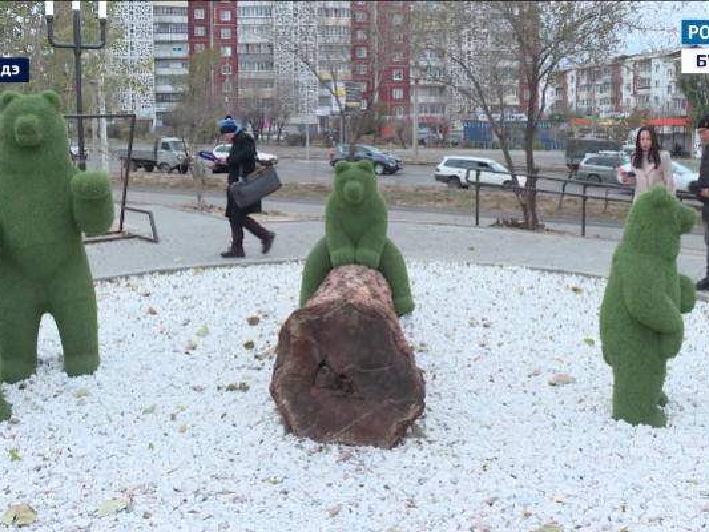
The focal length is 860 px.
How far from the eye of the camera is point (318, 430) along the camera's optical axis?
159 inches

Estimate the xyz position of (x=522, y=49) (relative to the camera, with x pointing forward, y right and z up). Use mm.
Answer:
(12897, 2524, 3255)

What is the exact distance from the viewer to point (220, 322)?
240 inches

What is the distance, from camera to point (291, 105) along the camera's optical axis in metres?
51.7

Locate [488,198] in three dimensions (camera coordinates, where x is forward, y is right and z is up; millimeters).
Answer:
(22996, 3606, 1803)

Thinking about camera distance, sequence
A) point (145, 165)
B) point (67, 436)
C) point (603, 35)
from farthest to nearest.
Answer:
point (145, 165) → point (603, 35) → point (67, 436)

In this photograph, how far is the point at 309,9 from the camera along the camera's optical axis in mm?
30439

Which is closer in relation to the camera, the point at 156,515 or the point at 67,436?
the point at 156,515

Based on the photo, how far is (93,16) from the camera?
16.5 meters

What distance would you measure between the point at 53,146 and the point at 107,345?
1.47 metres

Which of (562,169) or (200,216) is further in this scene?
(562,169)

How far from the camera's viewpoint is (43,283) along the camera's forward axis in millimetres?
4724

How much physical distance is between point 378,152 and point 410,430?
99.9ft

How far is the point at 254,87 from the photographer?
53628 millimetres

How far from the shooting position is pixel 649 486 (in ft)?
12.0

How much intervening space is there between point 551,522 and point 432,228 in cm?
885

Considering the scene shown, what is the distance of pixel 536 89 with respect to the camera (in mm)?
13448

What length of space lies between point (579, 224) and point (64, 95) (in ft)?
35.2

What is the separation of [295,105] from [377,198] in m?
47.0

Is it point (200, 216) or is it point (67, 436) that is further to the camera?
point (200, 216)

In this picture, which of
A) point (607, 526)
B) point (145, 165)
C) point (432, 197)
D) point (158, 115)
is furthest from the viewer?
point (158, 115)

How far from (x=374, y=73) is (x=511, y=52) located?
12546mm

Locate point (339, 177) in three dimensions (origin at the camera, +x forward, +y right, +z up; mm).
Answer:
(5763, -98, 594)
